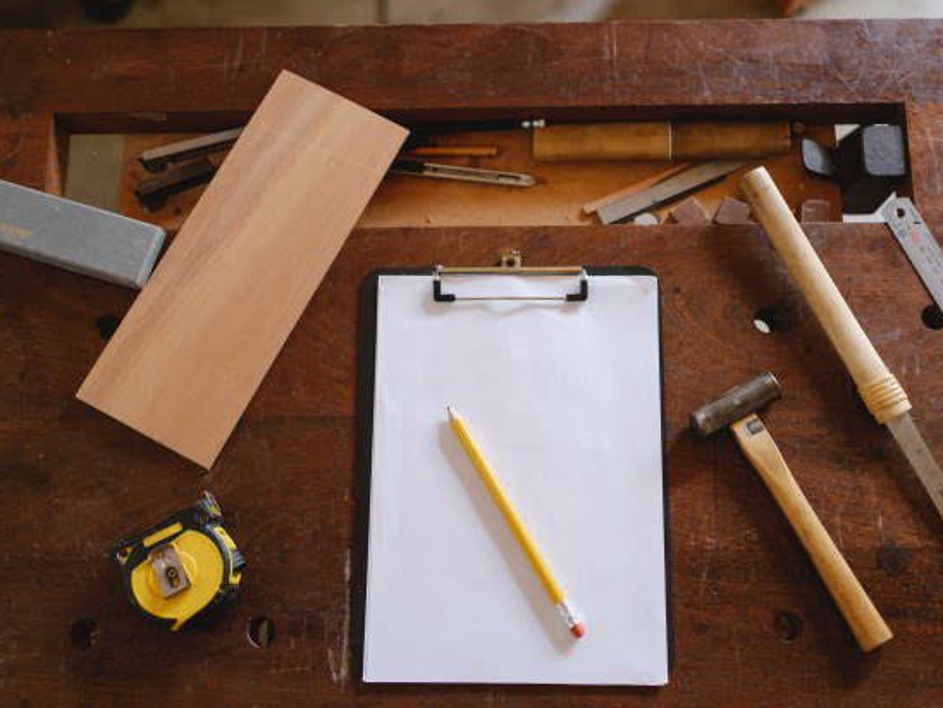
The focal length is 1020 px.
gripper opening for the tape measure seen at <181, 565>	8.1cm.
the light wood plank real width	10.7cm.
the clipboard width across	21.7cm.
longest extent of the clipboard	30.6cm.
